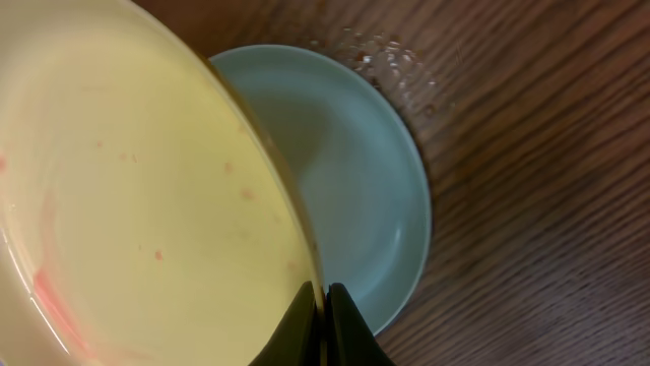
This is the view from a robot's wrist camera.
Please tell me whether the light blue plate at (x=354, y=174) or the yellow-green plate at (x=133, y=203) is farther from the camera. light blue plate
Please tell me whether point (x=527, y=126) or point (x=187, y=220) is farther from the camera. point (x=527, y=126)
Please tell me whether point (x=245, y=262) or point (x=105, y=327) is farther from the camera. point (x=105, y=327)
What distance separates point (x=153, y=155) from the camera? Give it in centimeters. 11.8
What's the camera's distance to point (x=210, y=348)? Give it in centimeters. 13.3
